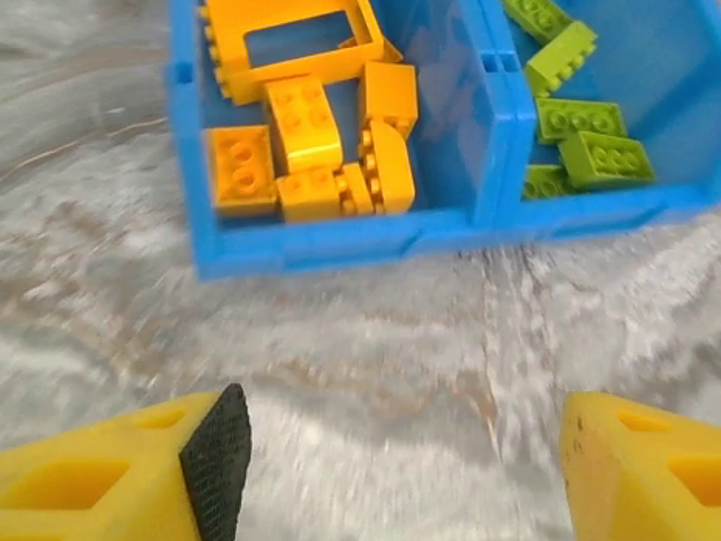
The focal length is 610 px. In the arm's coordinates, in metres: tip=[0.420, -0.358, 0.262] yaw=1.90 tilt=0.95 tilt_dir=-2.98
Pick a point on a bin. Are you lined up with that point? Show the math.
Bin: at (353, 243)
Going straight down, the gripper lands at: (291, 489)
Error right in the image ≈ 0.019 m
Error up in the image ≈ 0.111 m
Image right, in the arm's axes = (cos(yaw), sin(yaw)) = (cos(1.90), sin(1.90)) = (-0.323, 0.946)
Image up, in the arm's axes = (-sin(yaw), cos(yaw)) = (-0.946, -0.323)
Move = error right × image right + error up × image up = 0.019 × (-0.323, 0.946) + 0.111 × (-0.946, -0.323) = (-0.111, -0.018) m
New position = tip + move = (0.420, -0.358) + (-0.111, -0.018) = (0.309, -0.376) m
Length of the move = √((-0.111)² + (-0.018)²) = 0.112 m
Lined up (within 0.02 m)? 0.112 ≥ 0.02, so no
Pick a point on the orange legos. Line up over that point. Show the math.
Orange legos: at (307, 119)
Going straight down, the gripper lands at: (291, 489)
Error right in the image ≈ -0.009 m, ignoring height (the point only appears right of the landing spot because of the viewpoint)
Error up in the image ≈ 0.186 m
Image right, in the arm's axes = (cos(yaw), sin(yaw)) = (cos(1.90), sin(1.90)) = (-0.323, 0.946)
Image up, in the arm's axes = (-sin(yaw), cos(yaw)) = (-0.946, -0.323)
Move = error right × image right + error up × image up = -0.009 × (-0.323, 0.946) + 0.186 × (-0.946, -0.323) = (-0.173, -0.069) m
New position = tip + move = (0.420, -0.358) + (-0.173, -0.069) = (0.247, -0.427) m
Length of the move = √((-0.173)² + (-0.069)²) = 0.186 m
Lined up before the move (within 0.02 m)? 0.186 ≥ 0.02, so no
